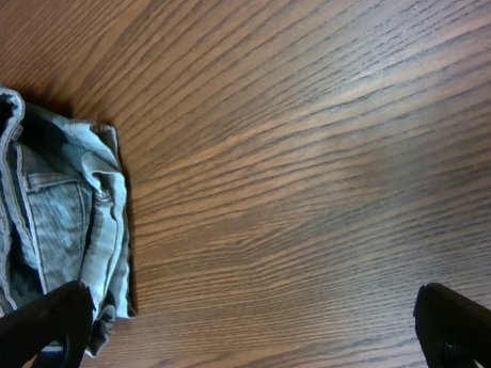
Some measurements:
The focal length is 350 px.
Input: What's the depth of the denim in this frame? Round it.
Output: The depth of the denim is 10 in.
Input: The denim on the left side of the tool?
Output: yep
